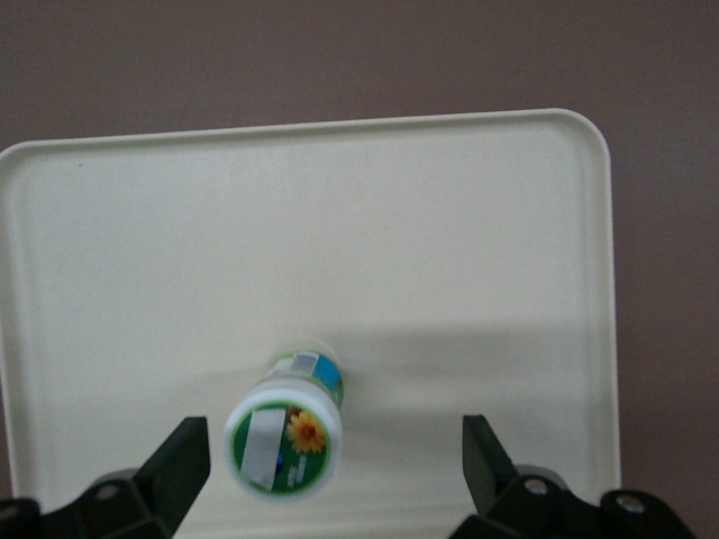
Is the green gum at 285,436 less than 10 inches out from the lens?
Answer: yes
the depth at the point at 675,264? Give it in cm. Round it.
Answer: The camera is 28 centimeters from the point at 675,264.
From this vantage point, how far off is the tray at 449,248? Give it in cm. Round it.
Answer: The depth is 28 centimeters.
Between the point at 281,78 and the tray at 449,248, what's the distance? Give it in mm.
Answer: Straight line: 152 millimeters.
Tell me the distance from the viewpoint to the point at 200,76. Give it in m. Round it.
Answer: 0.27 meters from the camera.
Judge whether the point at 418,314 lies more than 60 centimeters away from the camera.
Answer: no
